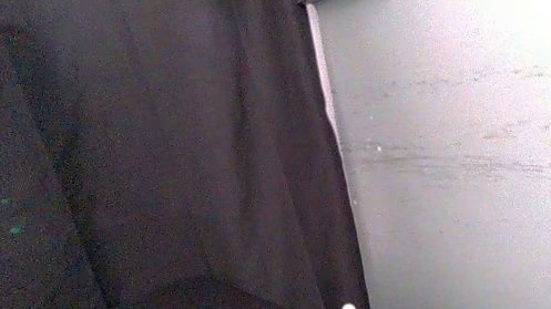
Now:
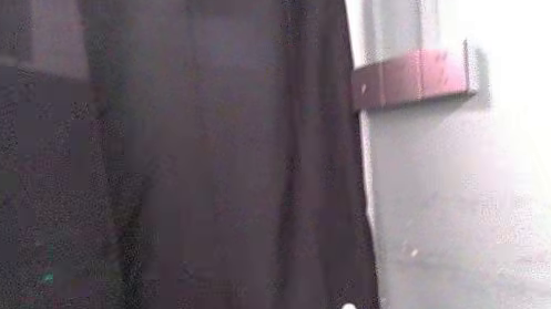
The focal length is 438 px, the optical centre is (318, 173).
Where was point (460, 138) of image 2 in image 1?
[414, 14]
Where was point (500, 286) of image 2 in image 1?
[468, 168]
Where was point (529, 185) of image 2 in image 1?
[489, 53]
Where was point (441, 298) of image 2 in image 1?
[411, 191]
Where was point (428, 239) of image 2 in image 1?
[392, 132]
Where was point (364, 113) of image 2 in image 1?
[310, 4]
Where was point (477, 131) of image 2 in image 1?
[430, 1]
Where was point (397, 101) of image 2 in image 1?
out of view
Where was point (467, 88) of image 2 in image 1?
out of view
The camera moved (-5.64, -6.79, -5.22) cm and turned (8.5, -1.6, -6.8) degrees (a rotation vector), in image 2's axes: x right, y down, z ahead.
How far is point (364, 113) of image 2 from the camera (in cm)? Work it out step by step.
In image 1: (310, 4)
Lens distortion: small
Without the rotation = (310, 4) rotated by (-8.5, 1.6, 6.8) degrees = (338, 76)
Shift in y = 76 - 113 = -37 px
Pixels from centre = 76 - 173 = -97 px
Depth = (focal length * move down - pixels from centre * move ahead) / shift = (438 * (-6.79) - (-97) * (-5.22)) / (-37) = (-2974.02 - 506.34) / (-37) = -3480.36 / (-37) = 94.1 cm
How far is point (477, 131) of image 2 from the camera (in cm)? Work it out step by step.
In image 1: (430, 1)
Lens distortion: small
Without the rotation = (430, 1) rotated by (-8.5, 1.6, 6.8) degrees = (453, 86)
Shift in y = 86 - 131 = -45 px
Pixels from centre = 86 - 173 = -87 px
Depth = (focal length * move down - pixels from centre * move ahead) / shift = (438 * (-6.79) - (-87) * (-5.22)) / (-45) = (-2974.02 - 454.14) / (-45) = -3428.16 / (-45) = 76.2 cm
